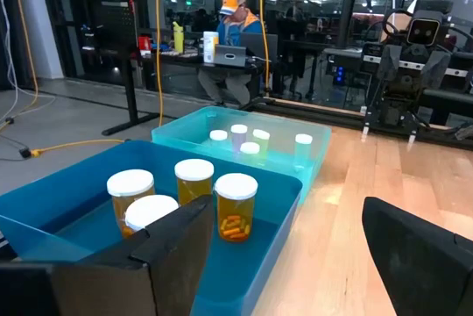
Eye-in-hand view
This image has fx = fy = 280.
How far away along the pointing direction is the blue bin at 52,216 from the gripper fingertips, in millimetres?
176

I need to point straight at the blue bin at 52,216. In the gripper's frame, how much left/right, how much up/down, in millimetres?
left by 247 / down by 110

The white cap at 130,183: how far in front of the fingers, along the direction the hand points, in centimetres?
17.4

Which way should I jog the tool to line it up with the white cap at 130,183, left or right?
left

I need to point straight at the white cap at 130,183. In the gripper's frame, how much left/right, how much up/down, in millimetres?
left by 151 / down by 67

